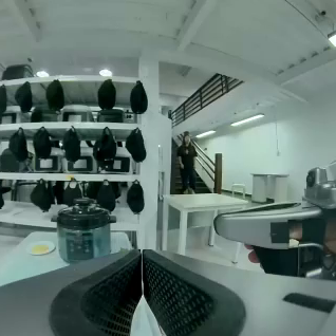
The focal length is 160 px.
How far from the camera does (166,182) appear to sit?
3551mm

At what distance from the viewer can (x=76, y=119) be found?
1279 millimetres

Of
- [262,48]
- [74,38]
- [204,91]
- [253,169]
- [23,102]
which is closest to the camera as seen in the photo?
[23,102]

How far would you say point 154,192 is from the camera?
1.748 m

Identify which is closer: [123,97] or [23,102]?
[23,102]

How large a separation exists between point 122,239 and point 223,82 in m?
4.784

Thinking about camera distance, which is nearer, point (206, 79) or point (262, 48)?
point (262, 48)

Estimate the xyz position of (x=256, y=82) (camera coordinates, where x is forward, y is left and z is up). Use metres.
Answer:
(2.597, -1.632, 1.535)

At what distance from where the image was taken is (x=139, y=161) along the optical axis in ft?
4.103

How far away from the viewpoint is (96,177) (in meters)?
1.162

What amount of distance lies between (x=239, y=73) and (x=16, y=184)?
3.991m

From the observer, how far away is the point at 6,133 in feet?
3.347

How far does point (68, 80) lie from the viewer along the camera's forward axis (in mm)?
1099

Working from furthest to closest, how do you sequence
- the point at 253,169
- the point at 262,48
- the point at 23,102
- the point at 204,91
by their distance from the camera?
1. the point at 204,91
2. the point at 253,169
3. the point at 262,48
4. the point at 23,102

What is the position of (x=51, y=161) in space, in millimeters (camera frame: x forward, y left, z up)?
(1211, 1053, 68)

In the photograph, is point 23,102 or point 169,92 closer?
point 23,102

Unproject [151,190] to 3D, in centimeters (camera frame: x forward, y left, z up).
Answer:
(173.7, 17.7, -25.1)

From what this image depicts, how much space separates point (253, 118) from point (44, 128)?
4699 millimetres

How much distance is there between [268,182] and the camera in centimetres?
384.2

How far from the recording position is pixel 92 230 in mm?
578

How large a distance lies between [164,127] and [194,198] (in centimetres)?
225.7

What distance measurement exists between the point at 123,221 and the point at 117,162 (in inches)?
21.23

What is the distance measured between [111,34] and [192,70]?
2.916 meters
